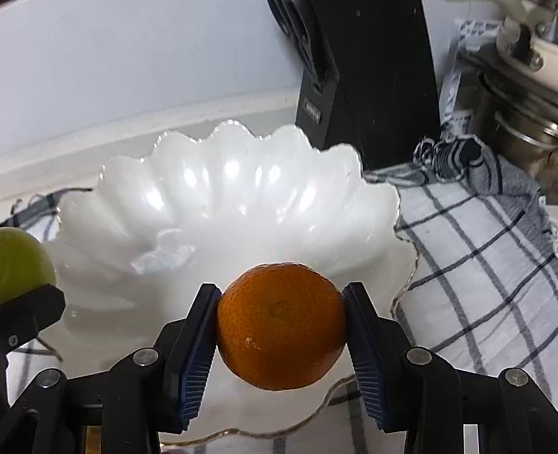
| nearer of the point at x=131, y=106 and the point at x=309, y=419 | The point at x=309, y=419. |
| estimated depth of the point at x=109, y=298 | 10.0 inches. |
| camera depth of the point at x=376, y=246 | 9.6 inches. |
